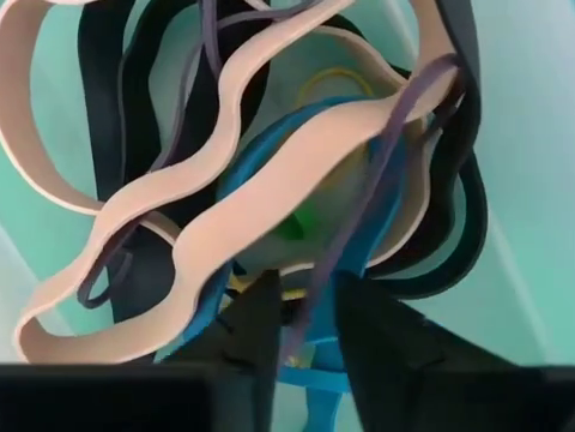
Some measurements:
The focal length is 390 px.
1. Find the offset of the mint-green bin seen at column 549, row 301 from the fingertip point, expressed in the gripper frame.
0.091 metres right, 0.021 metres down and 0.024 metres forward to get there.
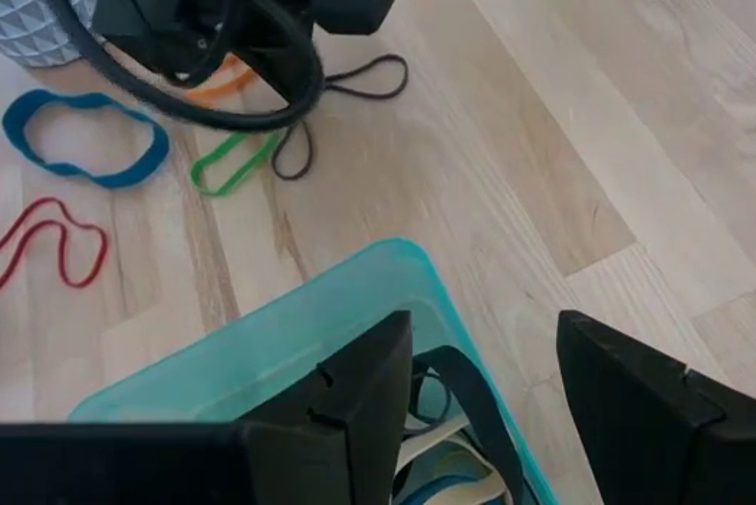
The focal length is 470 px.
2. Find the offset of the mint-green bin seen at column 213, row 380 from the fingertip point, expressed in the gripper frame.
0.143 metres left, 0.113 metres down and 0.132 metres forward to get there.
